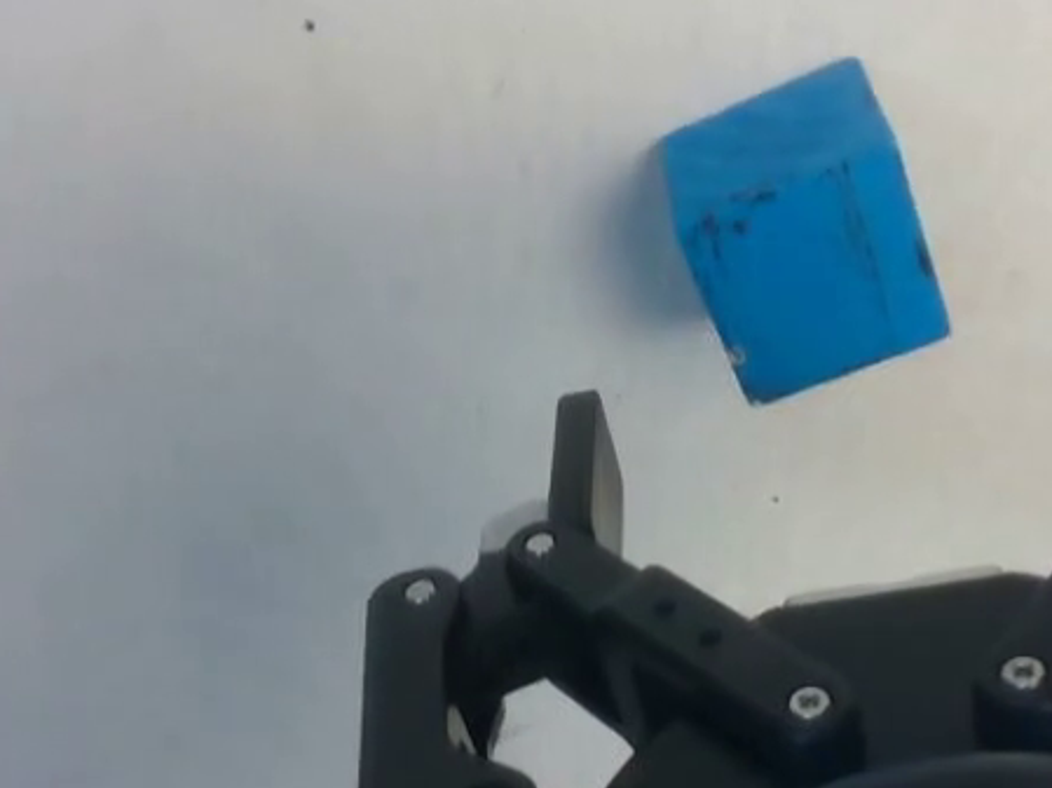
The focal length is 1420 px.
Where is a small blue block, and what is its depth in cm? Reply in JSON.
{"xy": [793, 205], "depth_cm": 29.5}
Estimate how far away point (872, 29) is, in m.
0.326
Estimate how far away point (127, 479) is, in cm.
38.9
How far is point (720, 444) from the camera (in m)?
0.392
